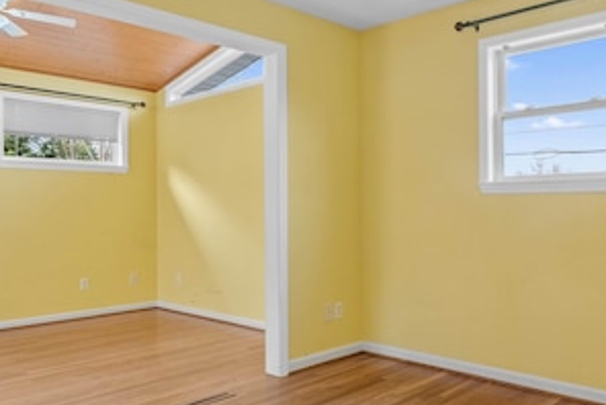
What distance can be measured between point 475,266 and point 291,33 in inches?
85.6

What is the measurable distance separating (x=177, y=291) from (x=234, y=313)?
119 cm

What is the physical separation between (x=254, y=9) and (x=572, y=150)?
2338 millimetres

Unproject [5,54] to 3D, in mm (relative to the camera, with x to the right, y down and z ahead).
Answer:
(-2750, -1357, 5783)

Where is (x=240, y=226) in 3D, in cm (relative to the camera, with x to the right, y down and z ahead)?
(-60, 28, 572)

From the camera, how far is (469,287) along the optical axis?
11.9ft

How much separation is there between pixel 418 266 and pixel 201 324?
2821 mm

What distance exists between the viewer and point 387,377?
363 centimetres

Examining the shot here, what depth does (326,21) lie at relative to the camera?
170 inches

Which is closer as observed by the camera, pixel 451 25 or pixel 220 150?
pixel 451 25

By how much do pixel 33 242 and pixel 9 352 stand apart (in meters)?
1.52

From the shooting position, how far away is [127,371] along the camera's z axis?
4.15 meters

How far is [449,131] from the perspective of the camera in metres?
3.81

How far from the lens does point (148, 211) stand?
694 cm

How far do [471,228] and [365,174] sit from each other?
113cm

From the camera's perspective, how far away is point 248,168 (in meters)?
5.67

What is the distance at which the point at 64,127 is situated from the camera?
639 cm

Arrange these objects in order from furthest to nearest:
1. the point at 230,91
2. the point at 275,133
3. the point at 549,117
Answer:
the point at 230,91 → the point at 275,133 → the point at 549,117

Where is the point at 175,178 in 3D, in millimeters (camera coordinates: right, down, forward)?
(-1451, -231, 6720)

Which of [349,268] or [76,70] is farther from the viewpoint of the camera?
[76,70]

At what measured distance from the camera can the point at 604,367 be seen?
285cm

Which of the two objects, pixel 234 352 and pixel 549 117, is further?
pixel 234 352

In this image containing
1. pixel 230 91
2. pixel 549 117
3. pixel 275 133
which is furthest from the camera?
pixel 230 91
